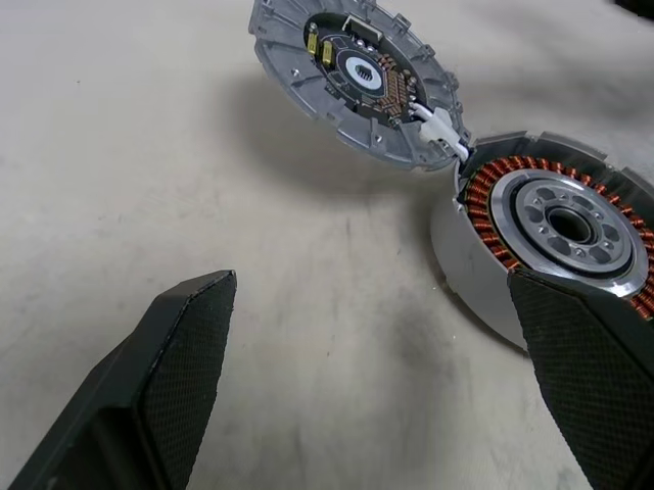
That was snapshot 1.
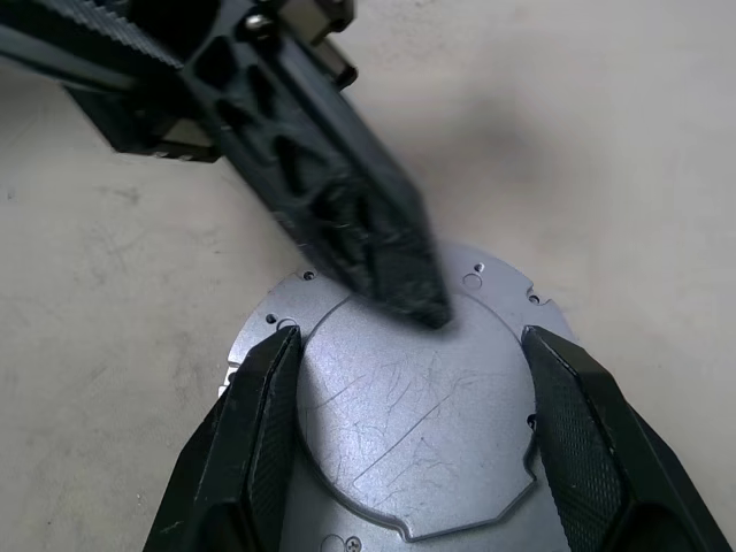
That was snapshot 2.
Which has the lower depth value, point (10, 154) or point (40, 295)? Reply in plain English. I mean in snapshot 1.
Point (40, 295), by the look of it.
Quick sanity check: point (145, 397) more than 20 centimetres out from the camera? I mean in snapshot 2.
No.
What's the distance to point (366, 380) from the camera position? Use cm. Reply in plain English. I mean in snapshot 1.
10.7 centimetres or so.
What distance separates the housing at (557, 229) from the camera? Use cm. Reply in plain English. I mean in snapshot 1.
About 13.0 centimetres from the camera.
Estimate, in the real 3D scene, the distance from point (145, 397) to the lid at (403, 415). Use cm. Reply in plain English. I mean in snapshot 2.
Looks like 6.8 centimetres.
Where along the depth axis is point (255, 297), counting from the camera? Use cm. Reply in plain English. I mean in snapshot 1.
Maybe 11.5 centimetres.
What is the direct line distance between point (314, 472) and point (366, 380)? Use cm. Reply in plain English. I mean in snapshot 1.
Estimated: 2.6 centimetres.
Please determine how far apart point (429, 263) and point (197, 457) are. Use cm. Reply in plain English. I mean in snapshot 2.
I get 5.6 centimetres.
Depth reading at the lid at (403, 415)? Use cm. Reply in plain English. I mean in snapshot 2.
The depth is 9.6 centimetres.
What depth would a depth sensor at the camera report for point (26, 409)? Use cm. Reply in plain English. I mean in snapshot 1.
I'd say 8.7 centimetres.
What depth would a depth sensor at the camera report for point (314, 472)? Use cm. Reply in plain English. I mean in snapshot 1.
Close to 9.2 centimetres.
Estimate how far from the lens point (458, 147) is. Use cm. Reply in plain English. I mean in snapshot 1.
The depth is 13.0 centimetres.
